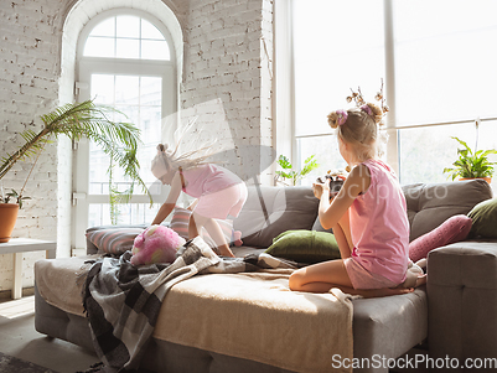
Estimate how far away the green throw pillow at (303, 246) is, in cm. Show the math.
Edge pixels: (265, 251), (339, 251)
Actual size ≈ 38.8 cm
Size in pixels = 339 - 265 = 74 px
Focal length ≈ 430 px
Depth = focal length · actual size / size in pixels = 430 · 38.8 / 74 = 225.5 cm
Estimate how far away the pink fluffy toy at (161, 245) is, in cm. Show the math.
Edge pixels: (133, 242), (185, 242)
Actual size ≈ 25.8 cm
Size in pixels = 185 - 133 = 52 px
Depth = focal length · actual size / size in pixels = 430 · 25.8 / 52 = 213.3 cm
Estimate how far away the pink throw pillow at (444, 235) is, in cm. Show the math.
Edge pixels: (408, 251), (472, 221)
Actual size ≈ 32.2 cm
Size in pixels = √((472 - 408)² + (251 - 221)²) = 71 px
Depth = focal length · actual size / size in pixels = 430 · 32.2 / 71 = 195.0 cm
